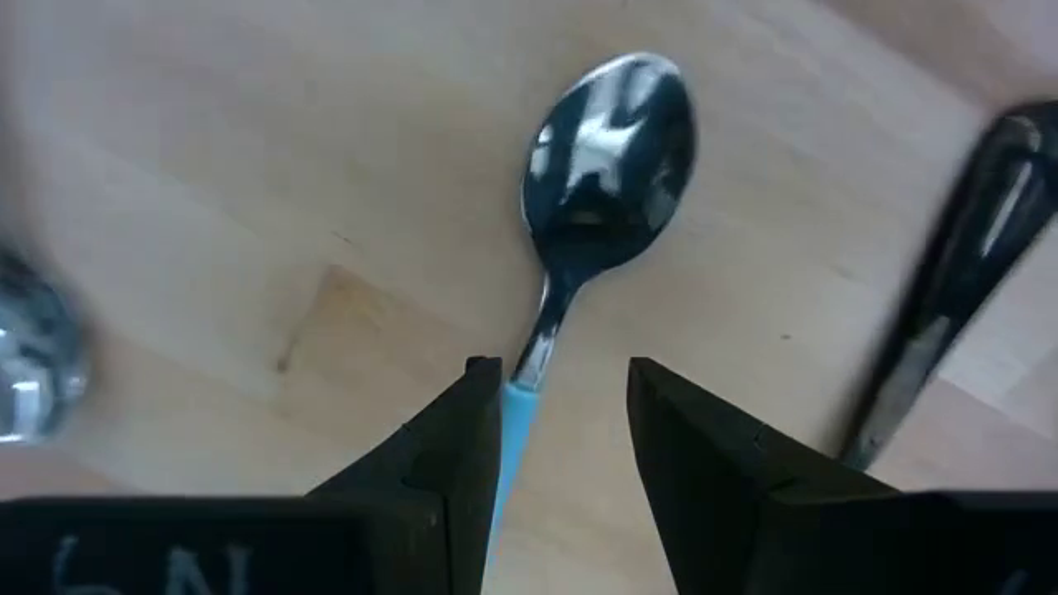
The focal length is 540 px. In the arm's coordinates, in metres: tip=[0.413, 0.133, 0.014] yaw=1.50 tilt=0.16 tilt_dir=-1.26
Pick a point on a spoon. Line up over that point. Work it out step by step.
Spoon: pixel (42, 352)
Going straight down, the gripper lands at: (582, 351)
Gap right in the image ≈ -0.123 m
Gap up in the image ≈ -0.001 m
Image right, in the arm's axes = (cos(yaw), sin(yaw)) = (cos(1.50), sin(1.50)) = (0.071, 0.997)
Image up, in the arm's axes = (-sin(yaw), cos(yaw)) = (-0.997, 0.071)
Move = gap right × image right + gap up × image up = -0.123 × (0.071, 0.997) + (-0.001) × (-0.997, 0.071) = (-0.008, -0.123) m
New position = tip + move = (0.413, 0.133) + (-0.008, -0.123) = (0.405, 0.010) m
Distance to move = √((-0.008)² + (-0.123)²) = 0.123 m
Lined up already (within 0.02 m)? 0.123 ≥ 0.02, so no
